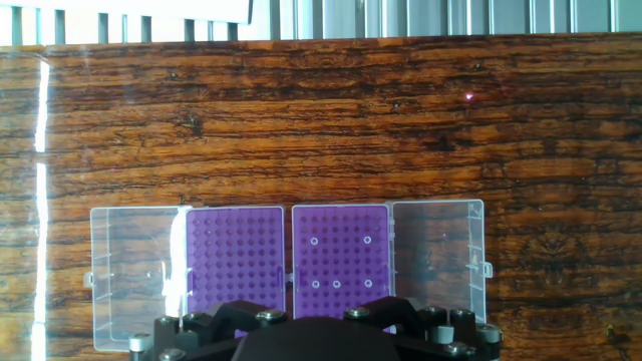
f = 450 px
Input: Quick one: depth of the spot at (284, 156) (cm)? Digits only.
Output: 42.5
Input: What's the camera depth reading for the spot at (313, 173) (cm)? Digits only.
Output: 42.5
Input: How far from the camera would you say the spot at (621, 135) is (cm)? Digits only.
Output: 42.9
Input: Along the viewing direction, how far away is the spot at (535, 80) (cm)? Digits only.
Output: 42.9
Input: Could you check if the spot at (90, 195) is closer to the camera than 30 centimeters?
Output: Nope.
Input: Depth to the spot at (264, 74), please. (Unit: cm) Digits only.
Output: 42.4
